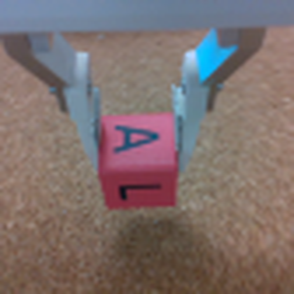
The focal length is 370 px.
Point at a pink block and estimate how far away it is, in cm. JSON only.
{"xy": [138, 162], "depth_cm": 17.2}
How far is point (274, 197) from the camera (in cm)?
22.9
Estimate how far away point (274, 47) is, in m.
0.34
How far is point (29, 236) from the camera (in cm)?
22.8
